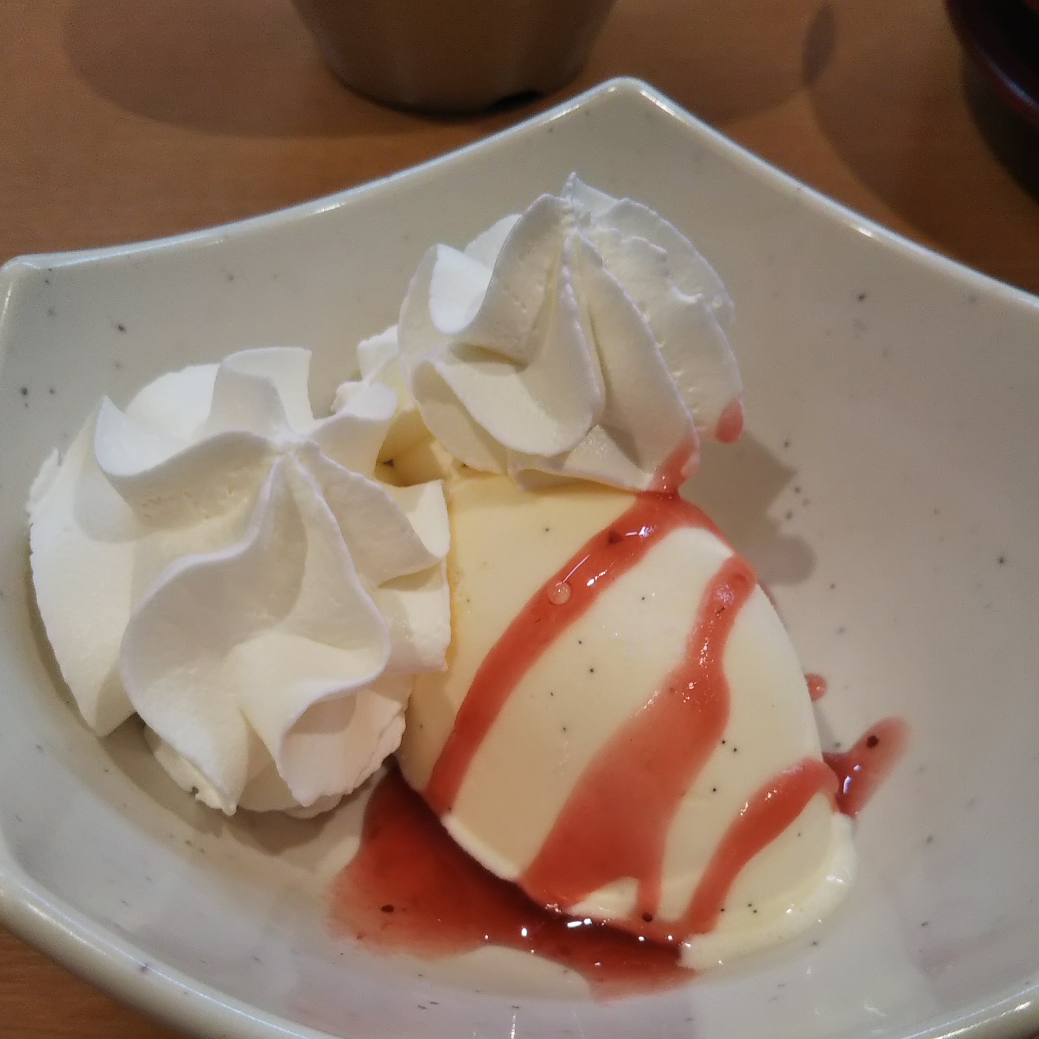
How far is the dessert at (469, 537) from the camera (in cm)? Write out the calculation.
Edges: (425, 252), (759, 951)
True span ≈ 8.3 cm
Apparent span = √((759 − 425)² + (951 − 252)²) = 775 px
Focal length ≈ 1460 px
Depth = focal length × true span ÷ apparent span = 1460 × 8.3 ÷ 775 = 15.6 cm
